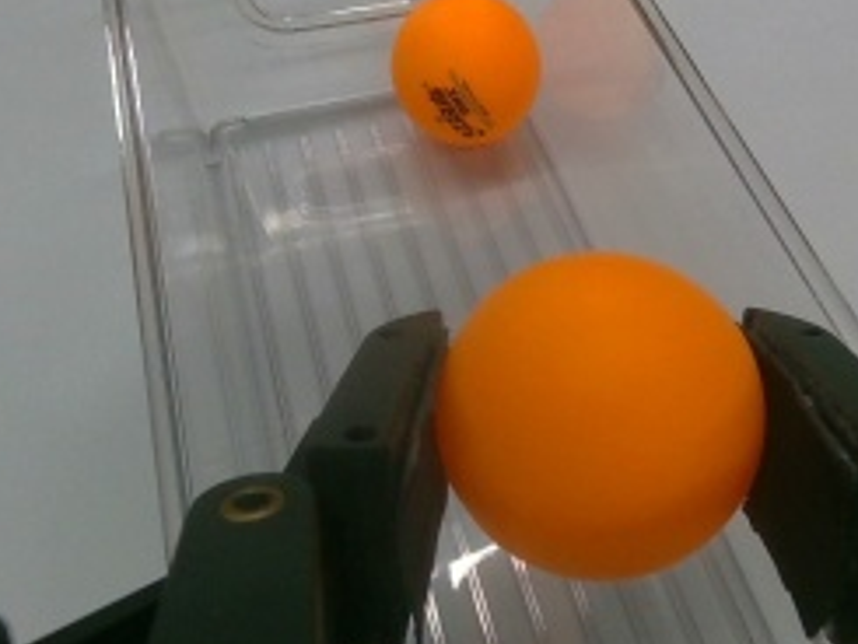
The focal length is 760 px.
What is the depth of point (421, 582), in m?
0.082
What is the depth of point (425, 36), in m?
0.188
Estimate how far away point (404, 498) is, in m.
0.075
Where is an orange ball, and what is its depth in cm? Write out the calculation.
Location: (464, 68)
Endpoints: (413, 14), (519, 120)
Size in the image = √((519 - 413)² + (120 - 14)²) = 150 px
Real size ≈ 3.7 cm
Depth = focal length × real size / size in the image = 760 × 3.7 / 150 = 18.7 cm
